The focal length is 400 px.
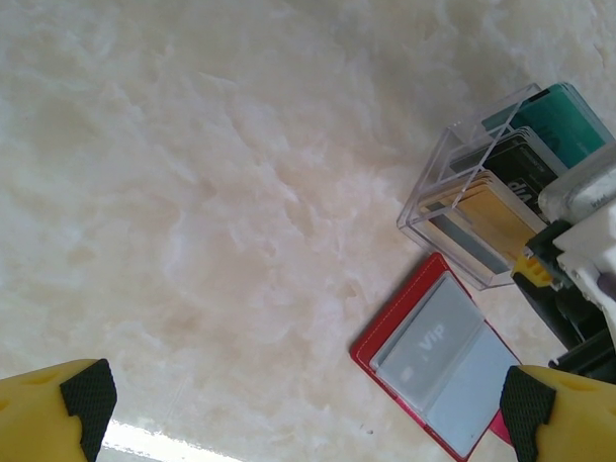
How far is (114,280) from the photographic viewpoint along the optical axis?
0.727 ft

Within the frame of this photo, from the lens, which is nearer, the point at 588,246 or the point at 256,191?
the point at 588,246

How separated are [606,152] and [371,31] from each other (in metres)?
0.183

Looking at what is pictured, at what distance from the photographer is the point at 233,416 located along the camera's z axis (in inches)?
9.91

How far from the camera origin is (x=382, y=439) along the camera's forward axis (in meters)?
0.300

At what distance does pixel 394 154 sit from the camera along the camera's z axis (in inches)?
11.69

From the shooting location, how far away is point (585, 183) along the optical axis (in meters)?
0.149

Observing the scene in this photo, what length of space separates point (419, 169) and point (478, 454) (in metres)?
0.253

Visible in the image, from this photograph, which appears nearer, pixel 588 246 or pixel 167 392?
pixel 588 246

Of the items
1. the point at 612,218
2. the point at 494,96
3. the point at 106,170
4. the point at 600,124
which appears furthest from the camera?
the point at 494,96

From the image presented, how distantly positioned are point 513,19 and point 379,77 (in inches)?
6.00

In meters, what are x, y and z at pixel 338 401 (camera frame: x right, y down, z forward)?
(0.022, 0.123, 0.283)

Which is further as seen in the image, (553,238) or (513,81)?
(513,81)

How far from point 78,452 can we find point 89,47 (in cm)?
20.9

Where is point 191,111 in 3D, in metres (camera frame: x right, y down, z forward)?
(-0.069, -0.071, 0.236)

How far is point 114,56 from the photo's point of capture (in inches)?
8.60

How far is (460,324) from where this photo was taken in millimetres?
316

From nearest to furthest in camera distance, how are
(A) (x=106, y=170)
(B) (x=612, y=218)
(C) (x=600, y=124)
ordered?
(B) (x=612, y=218), (A) (x=106, y=170), (C) (x=600, y=124)

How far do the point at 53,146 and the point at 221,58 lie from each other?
107 mm

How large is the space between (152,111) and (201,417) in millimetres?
186

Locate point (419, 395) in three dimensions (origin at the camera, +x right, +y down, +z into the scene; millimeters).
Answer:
(85, 126, 302)

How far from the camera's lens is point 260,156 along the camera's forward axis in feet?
0.835

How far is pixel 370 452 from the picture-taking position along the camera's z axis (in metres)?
0.296
